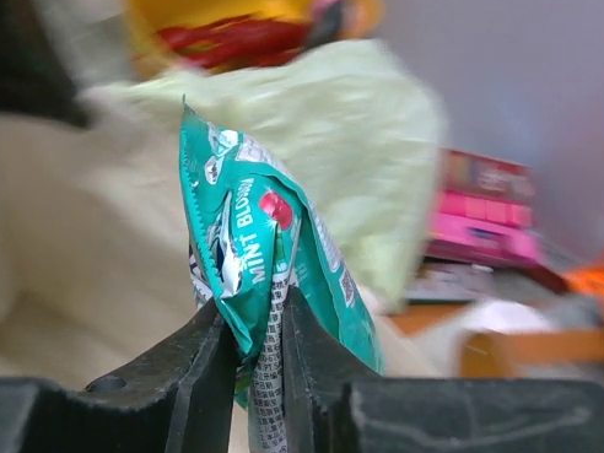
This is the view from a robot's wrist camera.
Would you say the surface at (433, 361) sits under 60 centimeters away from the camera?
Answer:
Yes.
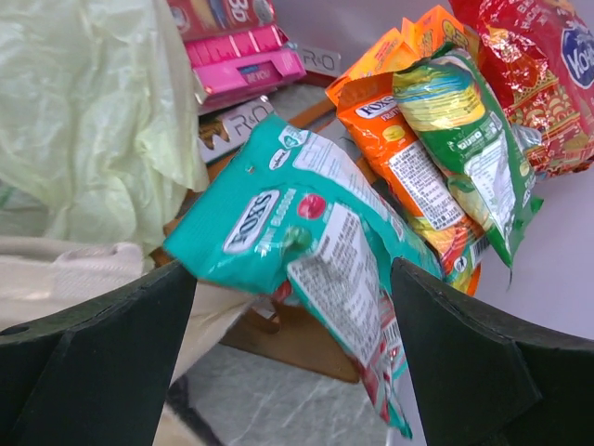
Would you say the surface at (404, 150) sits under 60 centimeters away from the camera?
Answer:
Yes.
